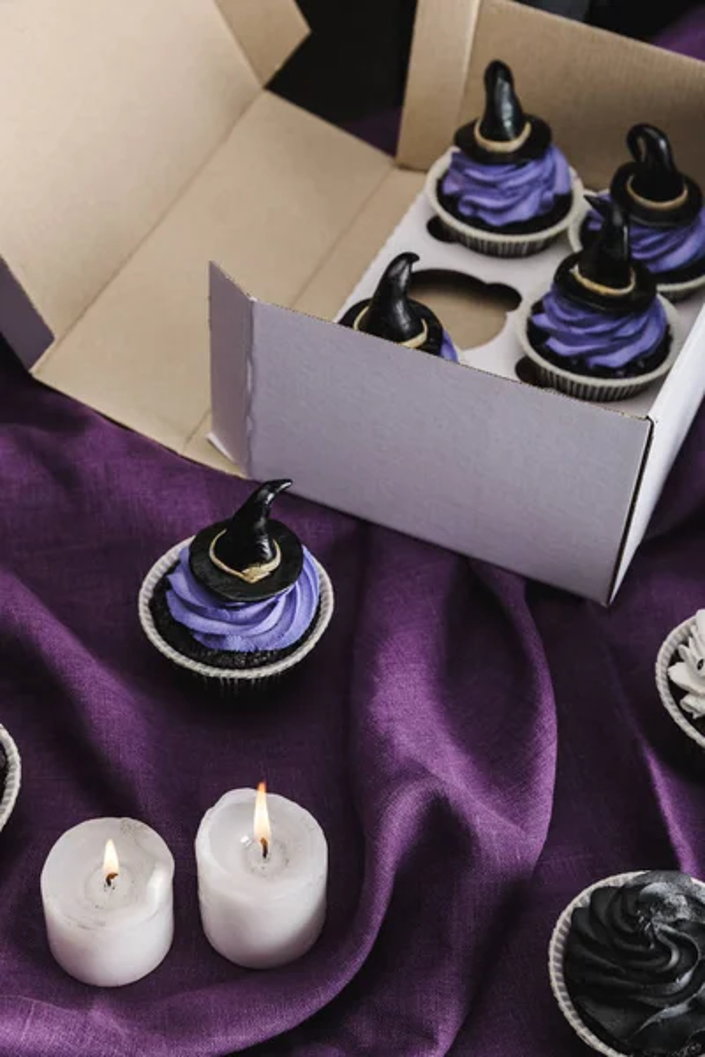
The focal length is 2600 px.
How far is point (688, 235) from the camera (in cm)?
111.7
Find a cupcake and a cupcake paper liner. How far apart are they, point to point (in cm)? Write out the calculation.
Cupcake: at (600, 319), depth ≈ 105.9 cm
Cupcake paper liner: at (224, 672), depth ≈ 95.1 cm
Offset in the image plane ≈ 20.2 cm
Depth offset = 105.9 − 95.1 = 10.8 cm
Distance = √(offset in the image plane² + depth offset²) = √(20.2² + 10.8²) = 22.9 cm
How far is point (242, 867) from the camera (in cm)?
87.6
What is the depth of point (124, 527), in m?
1.019
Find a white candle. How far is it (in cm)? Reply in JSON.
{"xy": [261, 878], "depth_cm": 87.3}
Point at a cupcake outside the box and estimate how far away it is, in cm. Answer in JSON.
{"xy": [238, 598], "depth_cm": 94.1}
